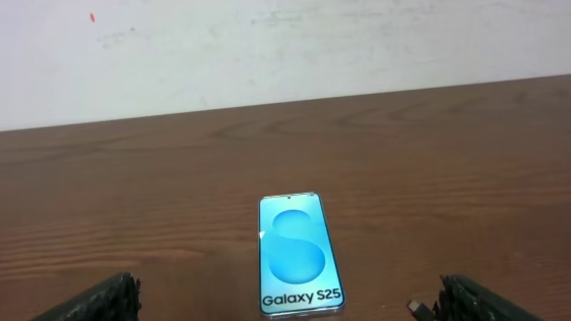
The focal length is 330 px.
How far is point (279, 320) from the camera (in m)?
0.26
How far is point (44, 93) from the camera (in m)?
0.55
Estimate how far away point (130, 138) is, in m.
0.53
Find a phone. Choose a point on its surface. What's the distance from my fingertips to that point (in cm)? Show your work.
Where the fingertips would meet: pixel (283, 293), depth ≈ 9.5 cm
Phone: pixel (301, 290), depth ≈ 27.4 cm
Forward = object depth − fingertip depth = 27.4 − 9.5 = 17.9 cm
Right of the fingertips ≈ 1.3 cm
Down from the fingertips ≈ 6.1 cm
Distance = √(forward² + right² + down²) = √(17.9² + 1.3² + 6.1²) = 19.0 cm
